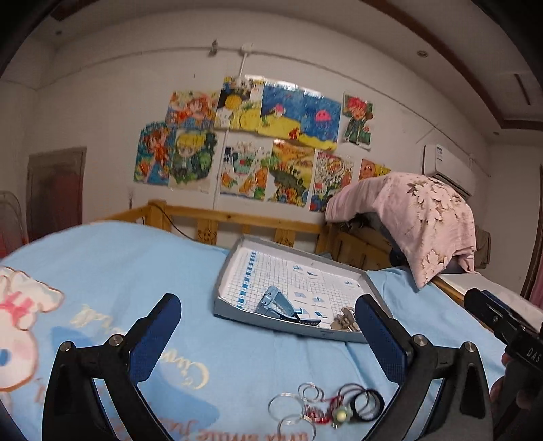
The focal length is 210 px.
I'd like the distance from the camera to the spot at (400, 174).
Depth: 66.3 cm.
What depth would a depth sensor at the camera report for the spot at (128, 198)?
107.4 cm, roughly.
How far is the spot at (161, 190) to the spot at (400, 174)?
My estimate is 121.7 cm.
